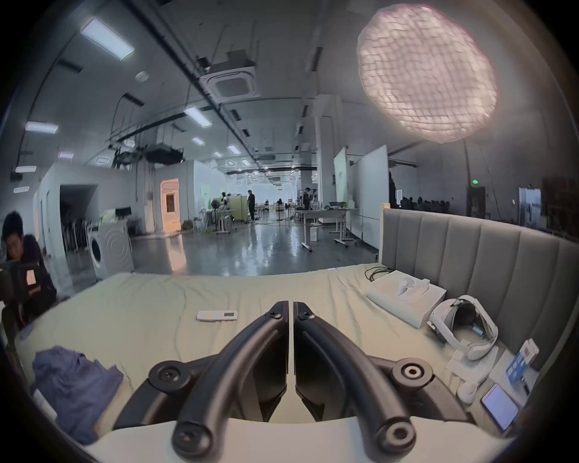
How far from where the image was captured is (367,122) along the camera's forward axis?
16.017ft

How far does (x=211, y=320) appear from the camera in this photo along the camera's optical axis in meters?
0.55

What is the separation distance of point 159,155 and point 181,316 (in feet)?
23.49

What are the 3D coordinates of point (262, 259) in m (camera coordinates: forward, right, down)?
(2.971, -0.472, 0.489)

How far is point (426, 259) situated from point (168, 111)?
6198mm

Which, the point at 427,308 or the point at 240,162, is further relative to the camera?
the point at 240,162

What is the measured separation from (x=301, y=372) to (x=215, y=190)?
7.35 meters

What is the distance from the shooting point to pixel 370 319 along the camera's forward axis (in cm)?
51.3

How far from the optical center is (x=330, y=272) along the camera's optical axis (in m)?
0.97

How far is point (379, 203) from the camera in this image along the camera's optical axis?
267.0 centimetres

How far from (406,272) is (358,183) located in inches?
125.72

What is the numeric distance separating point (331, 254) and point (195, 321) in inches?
102.51

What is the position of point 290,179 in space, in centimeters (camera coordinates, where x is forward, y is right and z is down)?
(659.1, 5.9, -204.7)

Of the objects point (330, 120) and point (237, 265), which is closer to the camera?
point (237, 265)

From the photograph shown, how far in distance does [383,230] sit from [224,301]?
96.6cm

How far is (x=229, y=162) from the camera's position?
646.7 centimetres

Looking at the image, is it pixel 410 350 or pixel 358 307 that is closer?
pixel 410 350

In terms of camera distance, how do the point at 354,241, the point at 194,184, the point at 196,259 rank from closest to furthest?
the point at 196,259
the point at 354,241
the point at 194,184

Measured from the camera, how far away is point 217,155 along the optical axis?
628.3cm

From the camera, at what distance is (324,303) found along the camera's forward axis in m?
0.67

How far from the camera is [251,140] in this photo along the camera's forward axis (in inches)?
239.37

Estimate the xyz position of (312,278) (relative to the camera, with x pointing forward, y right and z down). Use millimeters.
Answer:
(916, 126, 259)

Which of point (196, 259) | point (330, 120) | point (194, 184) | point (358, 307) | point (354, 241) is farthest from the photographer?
point (194, 184)
